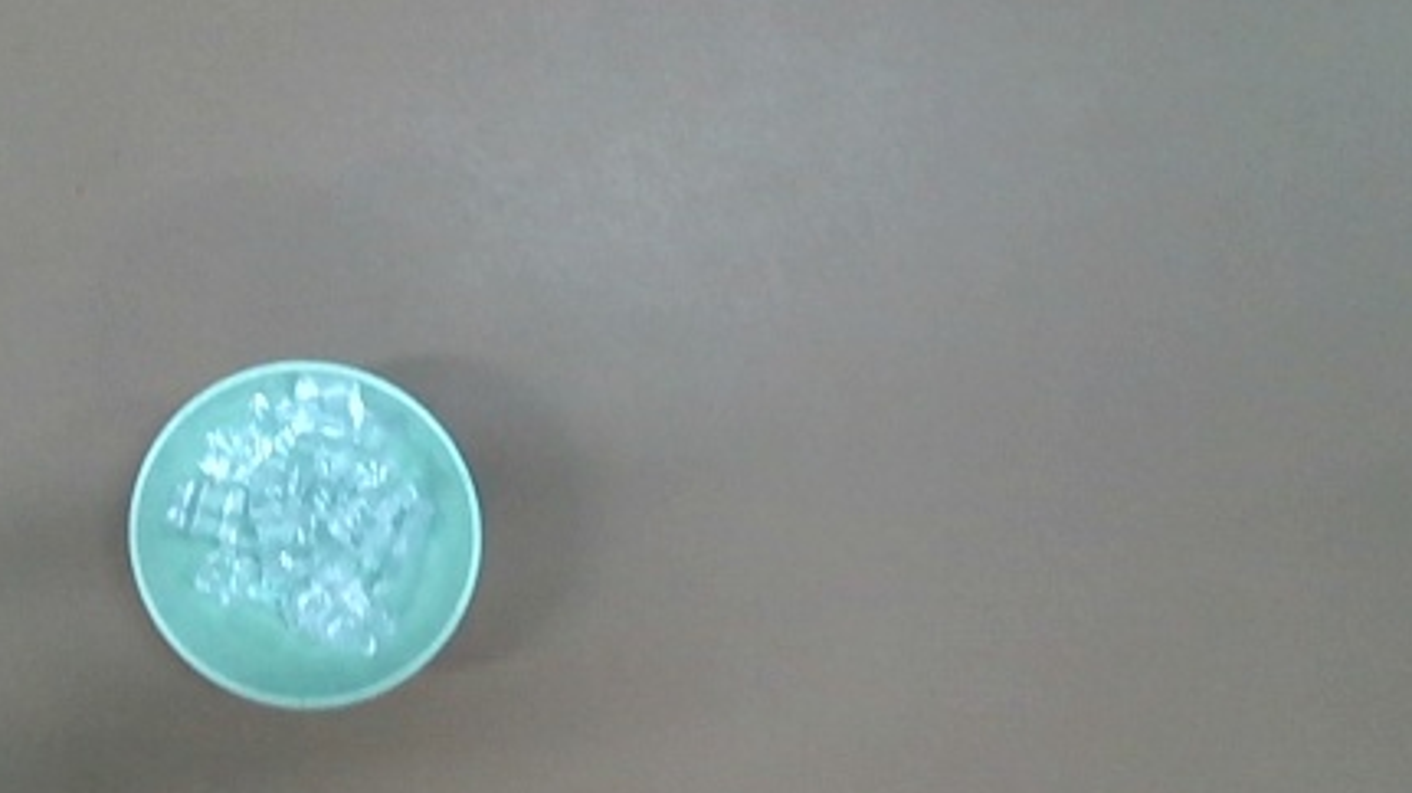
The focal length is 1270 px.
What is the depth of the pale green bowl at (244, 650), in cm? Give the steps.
Physical size ≈ 13.4 cm
Opposite edges: (129, 535), (479, 535)
Size in the image = 479 - 129 = 350 px
Depth = focal length * physical size / size in the image = 1270 * 13.4 / 350 = 48.6 cm
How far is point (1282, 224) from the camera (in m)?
0.548
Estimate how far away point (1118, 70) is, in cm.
53.5
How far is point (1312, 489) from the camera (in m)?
0.564
